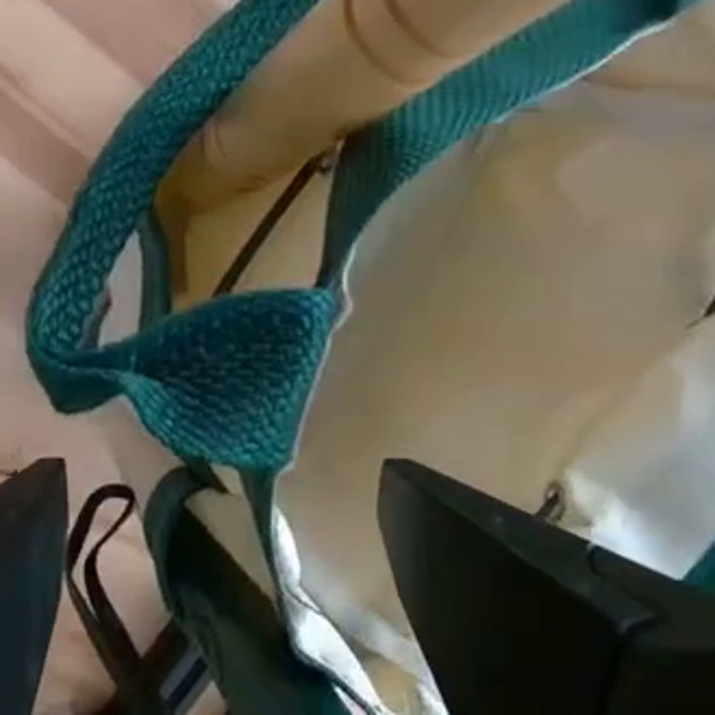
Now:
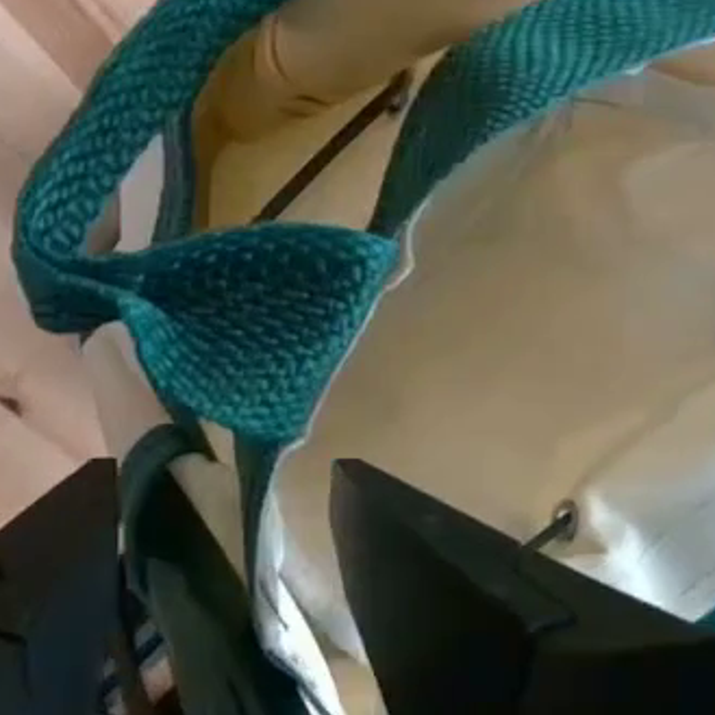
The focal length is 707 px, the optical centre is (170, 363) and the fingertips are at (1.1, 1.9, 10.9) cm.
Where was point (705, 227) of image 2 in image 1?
[635, 220]
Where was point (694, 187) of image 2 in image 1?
[618, 186]
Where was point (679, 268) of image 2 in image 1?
[619, 252]
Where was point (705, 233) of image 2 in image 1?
[636, 226]
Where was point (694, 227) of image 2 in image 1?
[625, 221]
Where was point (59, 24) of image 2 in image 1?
[13, 132]
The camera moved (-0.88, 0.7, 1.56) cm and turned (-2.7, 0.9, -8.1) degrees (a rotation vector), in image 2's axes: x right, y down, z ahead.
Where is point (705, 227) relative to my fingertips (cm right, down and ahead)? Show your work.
Same point in image 1: (635, 220)
Lens distortion: small
With the camera's turn undone = (635, 220) rotated by (2.7, -0.9, 8.1) degrees = (641, 253)
Parallax in x = 641 - 705 = -64 px
Pixels from centre = 641 - 170 = 471 px
Depth = (focal length · move right - pixels from centre · move ahead) / parallax = (707 · (-0.88) - 471 · 1.56) / (-64) = (-622.16 - 734.76) / (-64) = -1356.92 / (-64) = 21.2 cm
Right of the camera ≈ 16.2 cm
Down from the camera ≈ -4.2 cm
From the fingertips = (right, down, depth) - fingertips = (16.2, -4.2, 21.2) - (1.1, 1.9, 10.9) = (15.1, -6.1, 10.3) cm
Is that point where the fingertips would close? no
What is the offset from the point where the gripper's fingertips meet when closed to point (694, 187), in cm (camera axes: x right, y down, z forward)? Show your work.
Same point in image 1: (618, 186)
Lens distortion: small
With the camera's turn undone = (618, 186) rotated by (2.7, -0.9, 8.1) degrees = (630, 217)
Parallax in x = 630 - 694 = -64 px
Pixels from centre = 630 - 170 = 460 px
Depth = (focal length · move right - pixels from centre · move ahead) / parallax = (707 · (-0.88) - 460 · 1.56) / (-64) = (-622.16 - 717.6) / (-64) = -1339.76 / (-64) = 20.9 cm
Right of the camera ≈ 15.7 cm
Down from the camera ≈ -5.3 cm
From the fingertips = (right, down, depth) - fingertips = (15.7, -5.3, 20.9) - (1.1, 1.9, 10.9) = (14.6, -7.2, 10.0) cm
Is that point where the fingertips would close? no
